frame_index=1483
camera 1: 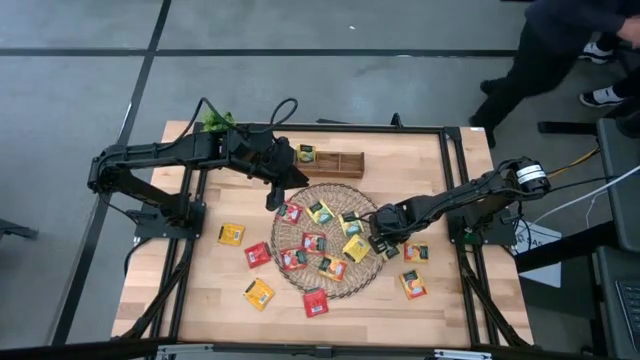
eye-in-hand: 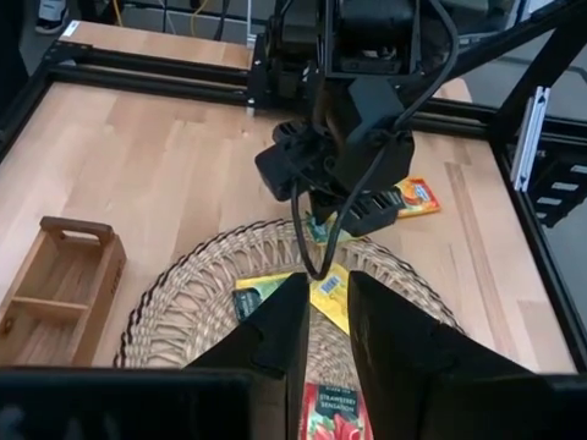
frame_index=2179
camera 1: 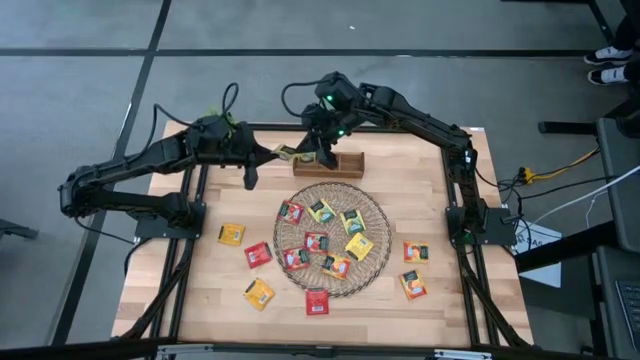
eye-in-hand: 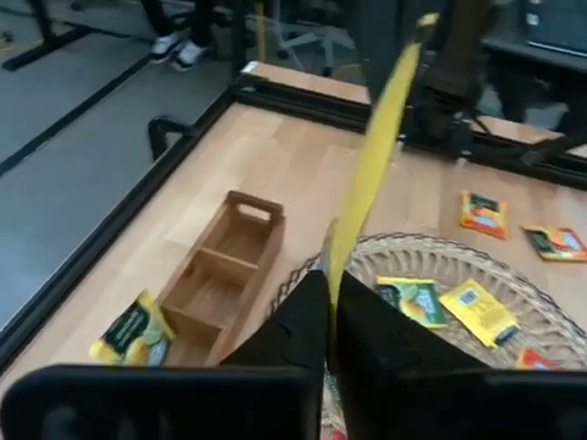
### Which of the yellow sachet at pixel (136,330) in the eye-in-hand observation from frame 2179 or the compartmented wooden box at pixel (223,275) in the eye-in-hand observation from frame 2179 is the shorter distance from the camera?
The yellow sachet

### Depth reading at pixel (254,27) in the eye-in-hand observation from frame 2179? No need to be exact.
Roughly 2.57 m

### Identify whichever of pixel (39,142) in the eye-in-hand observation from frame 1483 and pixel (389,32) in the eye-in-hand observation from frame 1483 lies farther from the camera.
Pixel (39,142) in the eye-in-hand observation from frame 1483

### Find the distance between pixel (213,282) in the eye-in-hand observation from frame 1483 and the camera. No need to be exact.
Roughly 0.44 m

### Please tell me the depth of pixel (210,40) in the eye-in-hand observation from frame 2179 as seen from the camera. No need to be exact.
Roughly 2.62 m

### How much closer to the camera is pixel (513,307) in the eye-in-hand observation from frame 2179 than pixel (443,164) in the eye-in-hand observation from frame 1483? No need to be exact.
0.16 m

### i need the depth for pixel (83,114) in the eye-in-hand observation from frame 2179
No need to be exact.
Roughly 2.10 m

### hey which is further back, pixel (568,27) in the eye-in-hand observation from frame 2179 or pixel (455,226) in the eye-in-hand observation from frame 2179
Pixel (568,27) in the eye-in-hand observation from frame 2179

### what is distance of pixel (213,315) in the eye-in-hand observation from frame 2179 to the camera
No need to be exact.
Roughly 0.42 m

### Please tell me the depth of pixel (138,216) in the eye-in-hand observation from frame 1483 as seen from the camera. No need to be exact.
Roughly 0.48 m

